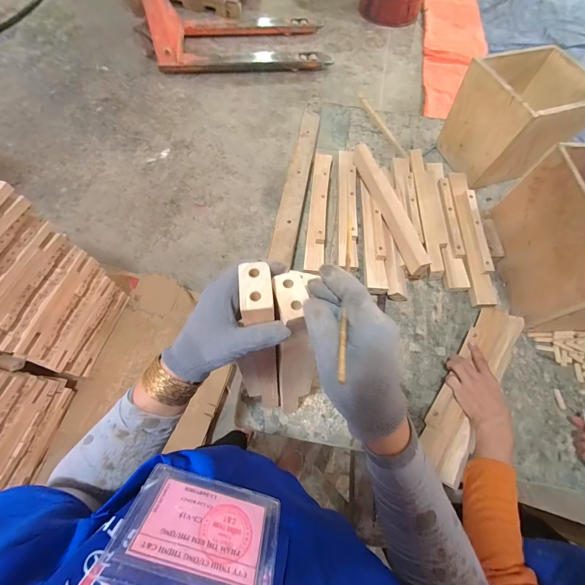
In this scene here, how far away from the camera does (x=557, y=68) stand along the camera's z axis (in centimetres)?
75.0

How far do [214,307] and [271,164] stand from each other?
6.271 ft

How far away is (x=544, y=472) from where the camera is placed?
0.538 meters

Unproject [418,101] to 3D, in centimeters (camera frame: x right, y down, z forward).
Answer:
(102.4, -155.6, 231.3)

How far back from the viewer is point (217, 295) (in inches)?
10.52

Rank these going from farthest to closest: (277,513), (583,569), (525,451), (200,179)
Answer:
(200,179) > (525,451) > (583,569) > (277,513)

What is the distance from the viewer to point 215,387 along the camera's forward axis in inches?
47.11

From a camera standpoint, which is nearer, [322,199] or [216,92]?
[322,199]

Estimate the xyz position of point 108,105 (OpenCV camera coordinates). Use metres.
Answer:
(-1.402, -1.418, 2.162)

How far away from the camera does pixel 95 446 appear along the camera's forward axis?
29.0 centimetres

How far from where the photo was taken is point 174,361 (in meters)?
0.266

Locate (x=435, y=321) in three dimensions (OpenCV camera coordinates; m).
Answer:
(0.325, 0.066, 0.649)

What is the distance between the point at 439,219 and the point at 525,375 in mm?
399

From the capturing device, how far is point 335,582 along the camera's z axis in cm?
19.7

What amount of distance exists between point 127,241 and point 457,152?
5.252ft

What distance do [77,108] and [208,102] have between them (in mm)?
960

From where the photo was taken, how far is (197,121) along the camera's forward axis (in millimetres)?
2108

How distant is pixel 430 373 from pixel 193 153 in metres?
2.033

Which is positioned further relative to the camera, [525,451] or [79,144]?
[79,144]

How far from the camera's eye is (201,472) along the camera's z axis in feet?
0.755

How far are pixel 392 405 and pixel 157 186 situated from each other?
202.1 cm

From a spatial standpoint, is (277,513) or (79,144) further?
(79,144)

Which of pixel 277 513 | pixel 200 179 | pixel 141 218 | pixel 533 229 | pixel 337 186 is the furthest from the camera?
pixel 200 179
